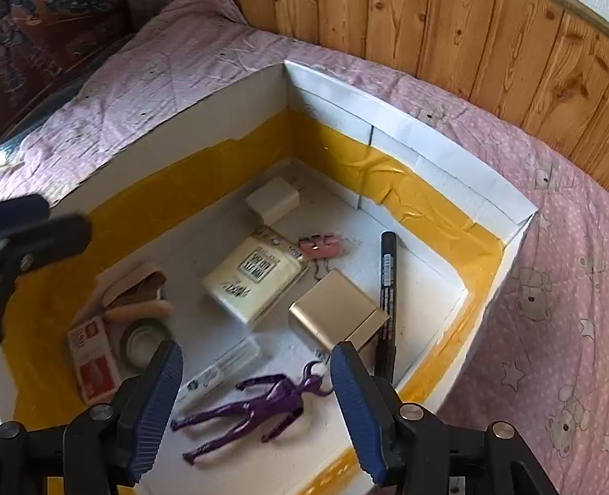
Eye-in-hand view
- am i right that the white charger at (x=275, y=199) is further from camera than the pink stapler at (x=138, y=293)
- yep
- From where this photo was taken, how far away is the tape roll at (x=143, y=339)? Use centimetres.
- 23.6cm
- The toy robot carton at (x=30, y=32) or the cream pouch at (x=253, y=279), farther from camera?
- the toy robot carton
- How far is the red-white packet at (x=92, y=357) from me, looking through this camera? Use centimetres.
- 21.5cm
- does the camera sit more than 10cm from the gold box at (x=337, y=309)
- yep
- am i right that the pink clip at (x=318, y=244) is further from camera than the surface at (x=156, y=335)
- yep
